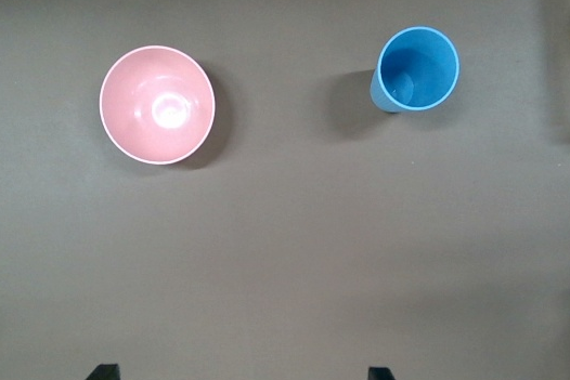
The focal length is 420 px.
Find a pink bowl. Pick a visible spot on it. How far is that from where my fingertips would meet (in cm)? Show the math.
Where the fingertips would meet: pixel (248, 376), depth ≈ 16.4 cm
Pink bowl: pixel (156, 94), depth ≈ 52.4 cm
Ahead = object depth - fingertip depth = 52.4 - 16.4 = 36.0 cm
Right of the fingertips ≈ -13.8 cm
Down from the fingertips ≈ -22.1 cm
Straight-line distance = sqrt(ahead^2 + right^2 + down^2) = sqrt(36.0^2 + (-13.8)^2 + (-22.1)^2) = 44.4 cm
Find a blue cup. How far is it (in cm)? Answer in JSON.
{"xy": [416, 75], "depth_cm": 50.6}
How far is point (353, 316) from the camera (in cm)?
56.0
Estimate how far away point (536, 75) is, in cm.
52.2
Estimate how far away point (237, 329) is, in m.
0.565
